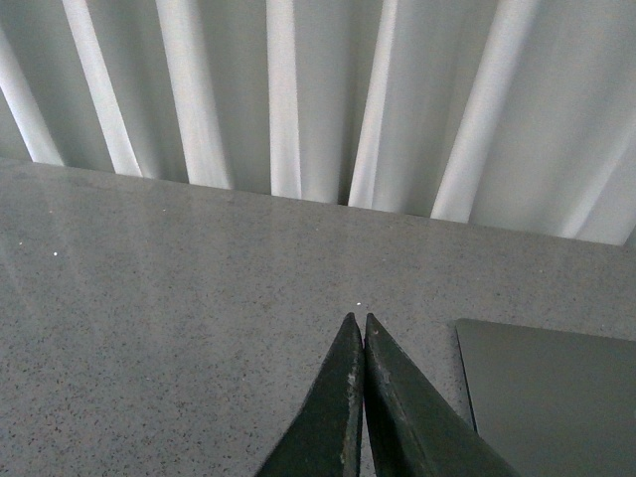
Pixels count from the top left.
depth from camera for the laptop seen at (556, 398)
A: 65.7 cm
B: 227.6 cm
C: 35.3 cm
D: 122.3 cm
C: 35.3 cm

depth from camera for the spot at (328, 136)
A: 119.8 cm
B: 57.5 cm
B: 57.5 cm

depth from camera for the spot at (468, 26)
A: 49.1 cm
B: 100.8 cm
A: 49.1 cm

